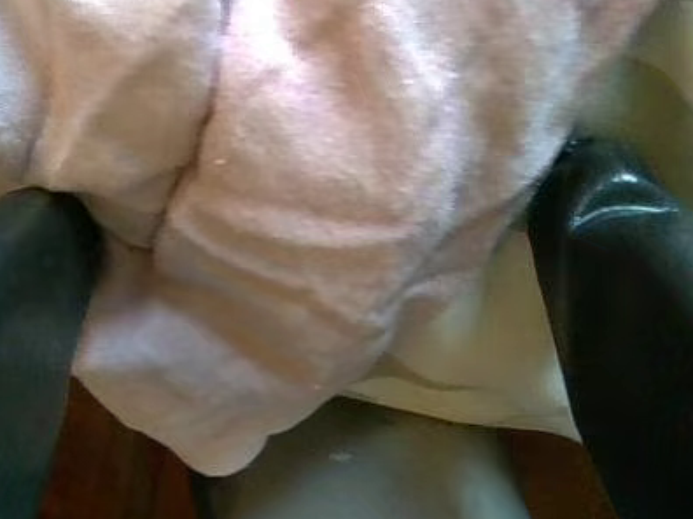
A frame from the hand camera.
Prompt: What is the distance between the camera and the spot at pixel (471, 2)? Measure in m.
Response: 0.070 meters

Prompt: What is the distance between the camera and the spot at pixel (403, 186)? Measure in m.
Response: 0.074 meters

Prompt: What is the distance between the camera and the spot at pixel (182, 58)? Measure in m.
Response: 0.070 meters

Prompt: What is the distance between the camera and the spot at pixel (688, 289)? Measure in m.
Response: 0.067 meters

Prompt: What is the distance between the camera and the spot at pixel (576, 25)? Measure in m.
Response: 0.074 meters

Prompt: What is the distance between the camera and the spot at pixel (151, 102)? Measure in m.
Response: 0.072 meters

